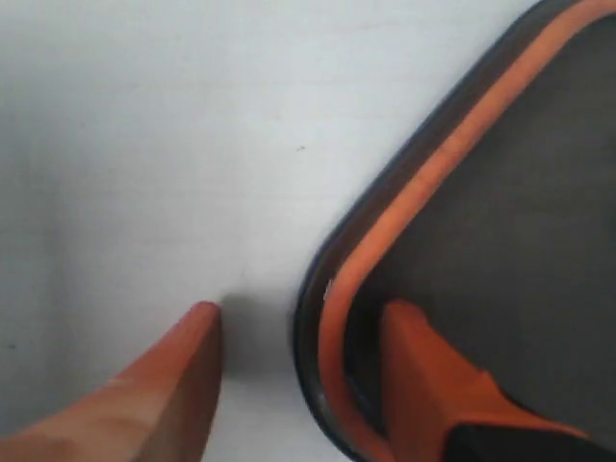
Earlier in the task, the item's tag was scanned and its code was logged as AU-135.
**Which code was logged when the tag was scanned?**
AU-135

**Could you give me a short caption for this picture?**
A gripper's reddish-orange fingertips reach for the edge of a dark object with an orange stripe.

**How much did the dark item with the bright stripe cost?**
I can't tell its price from a photo.

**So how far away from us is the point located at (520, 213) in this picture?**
13.3 centimeters

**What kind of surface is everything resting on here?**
It's a plain, pale greyish-white surface with faint streaks.

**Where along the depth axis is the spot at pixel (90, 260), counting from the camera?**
12.8 centimeters

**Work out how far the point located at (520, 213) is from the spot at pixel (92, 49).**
12.4 centimeters

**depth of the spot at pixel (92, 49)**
12.7 centimeters

